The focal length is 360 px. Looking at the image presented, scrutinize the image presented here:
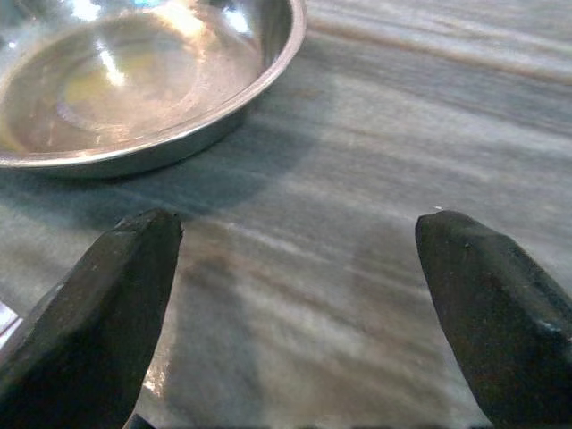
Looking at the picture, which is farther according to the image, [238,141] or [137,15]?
[137,15]

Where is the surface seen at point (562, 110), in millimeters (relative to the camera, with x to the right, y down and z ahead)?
(120, -42, 154)

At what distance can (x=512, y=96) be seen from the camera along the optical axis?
0.161 metres

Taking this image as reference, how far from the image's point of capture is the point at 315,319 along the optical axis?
0.107 m

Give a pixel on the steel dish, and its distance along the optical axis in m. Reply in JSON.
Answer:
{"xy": [143, 80], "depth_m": 0.173}

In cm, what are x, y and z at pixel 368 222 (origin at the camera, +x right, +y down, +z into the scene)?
(2.9, 0.5, 12.6)

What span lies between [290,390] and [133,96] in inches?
5.58

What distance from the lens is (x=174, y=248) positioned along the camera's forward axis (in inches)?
3.80

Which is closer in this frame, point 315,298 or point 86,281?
point 86,281

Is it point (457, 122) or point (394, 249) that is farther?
point (457, 122)

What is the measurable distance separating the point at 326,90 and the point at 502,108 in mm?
77

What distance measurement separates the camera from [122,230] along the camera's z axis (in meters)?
0.080

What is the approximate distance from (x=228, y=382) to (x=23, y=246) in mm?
87

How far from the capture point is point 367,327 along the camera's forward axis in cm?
10.5

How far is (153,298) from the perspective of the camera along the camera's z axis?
0.080 metres

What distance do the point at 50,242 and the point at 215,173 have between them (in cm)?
6.3

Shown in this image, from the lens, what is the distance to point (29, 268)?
0.395 ft

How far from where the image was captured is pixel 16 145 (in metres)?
0.147
